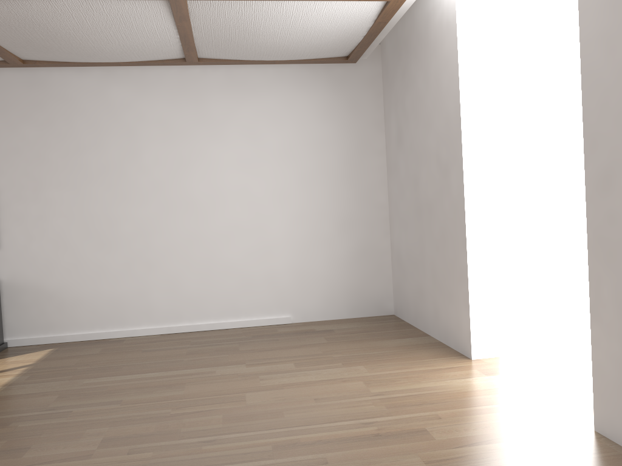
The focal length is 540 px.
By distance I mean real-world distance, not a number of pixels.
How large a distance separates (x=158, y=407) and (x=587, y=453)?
209 cm

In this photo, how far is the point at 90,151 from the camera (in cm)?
476

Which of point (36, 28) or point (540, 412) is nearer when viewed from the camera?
point (540, 412)

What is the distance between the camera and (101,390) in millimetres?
3300

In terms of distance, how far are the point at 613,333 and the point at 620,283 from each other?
21 centimetres

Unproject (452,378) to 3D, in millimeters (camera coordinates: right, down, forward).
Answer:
(827, 855, 3154)

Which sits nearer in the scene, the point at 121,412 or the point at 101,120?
the point at 121,412

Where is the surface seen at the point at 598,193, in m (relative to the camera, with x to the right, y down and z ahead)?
(1.19, -0.16, 2.23)

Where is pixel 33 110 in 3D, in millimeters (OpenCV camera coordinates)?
(-2411, -1064, 4684)

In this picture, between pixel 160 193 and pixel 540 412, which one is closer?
pixel 540 412

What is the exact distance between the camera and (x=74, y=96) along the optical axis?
4731mm

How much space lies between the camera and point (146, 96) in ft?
15.8

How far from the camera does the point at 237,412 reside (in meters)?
2.79

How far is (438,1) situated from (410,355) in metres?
2.45

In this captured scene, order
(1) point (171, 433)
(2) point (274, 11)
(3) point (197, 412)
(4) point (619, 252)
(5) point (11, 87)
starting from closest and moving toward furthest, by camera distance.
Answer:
1. (4) point (619, 252)
2. (1) point (171, 433)
3. (3) point (197, 412)
4. (2) point (274, 11)
5. (5) point (11, 87)

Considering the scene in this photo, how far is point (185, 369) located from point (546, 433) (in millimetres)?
2308

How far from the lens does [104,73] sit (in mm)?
4763

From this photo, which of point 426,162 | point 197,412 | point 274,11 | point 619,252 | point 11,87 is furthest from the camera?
point 11,87

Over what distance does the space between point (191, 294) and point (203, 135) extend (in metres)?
1.46

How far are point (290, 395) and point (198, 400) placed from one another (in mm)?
516

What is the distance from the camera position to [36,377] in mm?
3680

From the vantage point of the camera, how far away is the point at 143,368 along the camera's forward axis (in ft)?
12.3

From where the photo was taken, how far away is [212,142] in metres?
4.92
